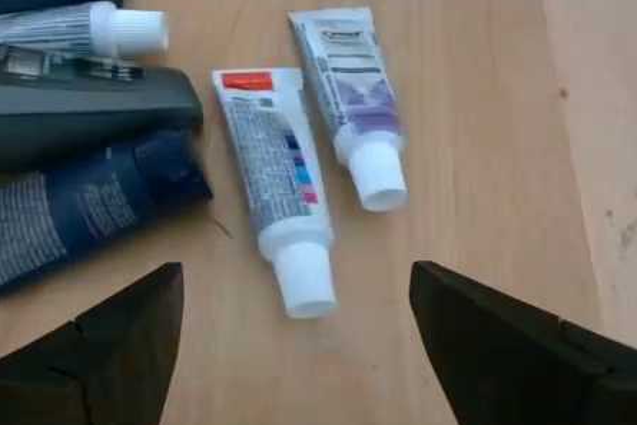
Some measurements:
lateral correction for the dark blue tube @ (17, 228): Left.
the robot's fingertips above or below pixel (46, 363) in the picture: Above.
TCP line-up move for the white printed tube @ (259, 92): 0.3 inches to the left; 1.3 inches up.
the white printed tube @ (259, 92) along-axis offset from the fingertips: 3.4 inches.
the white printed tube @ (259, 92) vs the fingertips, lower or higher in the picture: Higher.
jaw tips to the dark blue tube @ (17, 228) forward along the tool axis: 1.4 inches.
